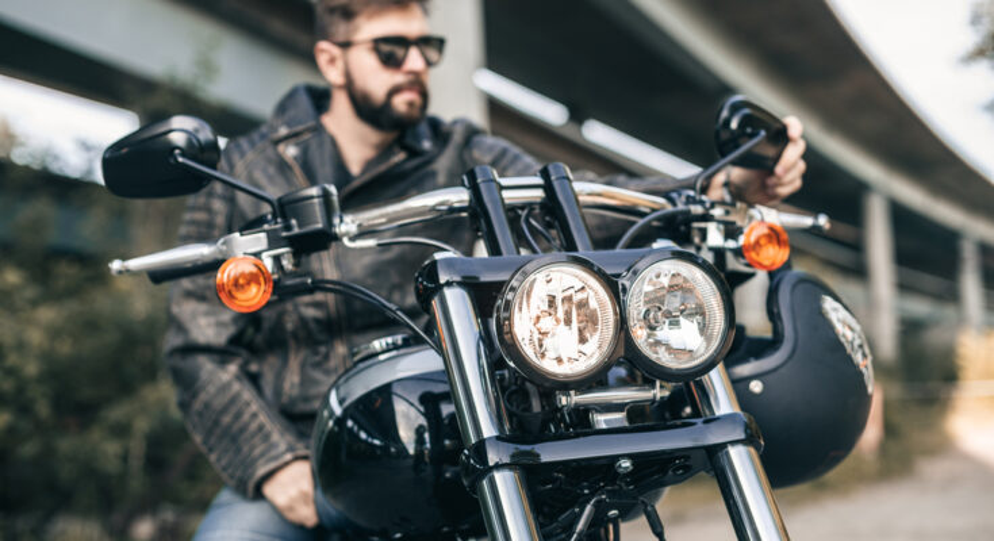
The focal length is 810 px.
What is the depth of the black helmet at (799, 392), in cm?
142.1
